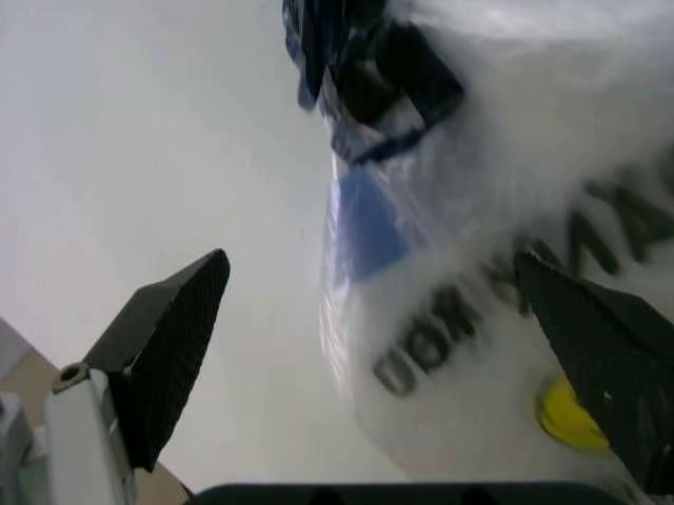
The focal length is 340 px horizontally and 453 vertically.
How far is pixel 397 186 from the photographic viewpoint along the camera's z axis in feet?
0.613

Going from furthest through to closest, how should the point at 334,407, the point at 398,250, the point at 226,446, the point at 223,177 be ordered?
the point at 226,446, the point at 334,407, the point at 223,177, the point at 398,250

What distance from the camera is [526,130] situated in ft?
0.448

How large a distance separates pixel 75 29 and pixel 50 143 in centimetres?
12.5

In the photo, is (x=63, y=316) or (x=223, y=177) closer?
(x=223, y=177)

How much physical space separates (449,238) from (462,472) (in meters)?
0.151

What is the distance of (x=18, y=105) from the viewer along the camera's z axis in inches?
13.26

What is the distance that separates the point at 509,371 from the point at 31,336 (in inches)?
31.21

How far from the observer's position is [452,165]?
164 millimetres

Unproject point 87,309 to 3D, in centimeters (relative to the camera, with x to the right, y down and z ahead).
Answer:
(-35.6, 5.9, 48.9)

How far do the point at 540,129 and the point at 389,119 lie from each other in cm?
6.2

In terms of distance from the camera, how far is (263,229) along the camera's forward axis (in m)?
0.288

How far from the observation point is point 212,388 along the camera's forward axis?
45.5cm

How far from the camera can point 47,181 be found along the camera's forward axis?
37.9cm

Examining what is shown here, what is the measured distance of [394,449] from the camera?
268 millimetres

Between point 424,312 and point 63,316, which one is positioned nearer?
point 424,312

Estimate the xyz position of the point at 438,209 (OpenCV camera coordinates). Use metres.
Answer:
(0.056, -0.018, 0.182)

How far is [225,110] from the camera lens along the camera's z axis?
0.817 ft

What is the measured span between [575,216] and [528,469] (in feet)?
0.517

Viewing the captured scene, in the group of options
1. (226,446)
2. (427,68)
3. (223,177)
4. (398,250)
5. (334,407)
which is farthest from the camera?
(226,446)

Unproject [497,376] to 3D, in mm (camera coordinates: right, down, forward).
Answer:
(103, 57, 214)

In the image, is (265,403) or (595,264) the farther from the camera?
(265,403)

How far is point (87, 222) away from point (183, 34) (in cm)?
24.9
